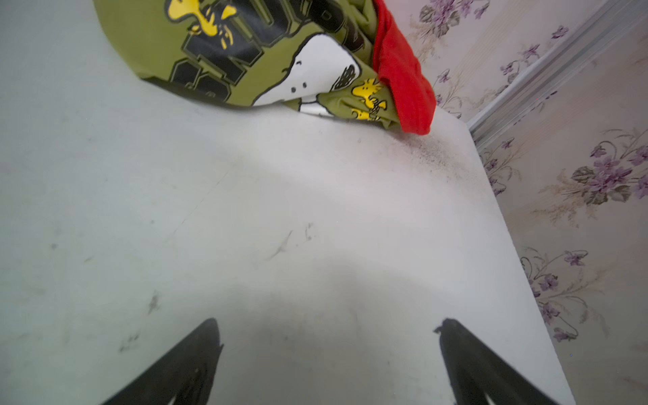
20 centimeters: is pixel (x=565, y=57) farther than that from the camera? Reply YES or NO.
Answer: YES
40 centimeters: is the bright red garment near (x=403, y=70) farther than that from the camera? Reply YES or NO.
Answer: NO
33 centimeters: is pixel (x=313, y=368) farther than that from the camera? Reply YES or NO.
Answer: NO
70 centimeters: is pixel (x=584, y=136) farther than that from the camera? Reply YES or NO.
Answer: NO
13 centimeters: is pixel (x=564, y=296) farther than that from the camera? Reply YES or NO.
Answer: YES
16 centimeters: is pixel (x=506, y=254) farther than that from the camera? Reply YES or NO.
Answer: YES
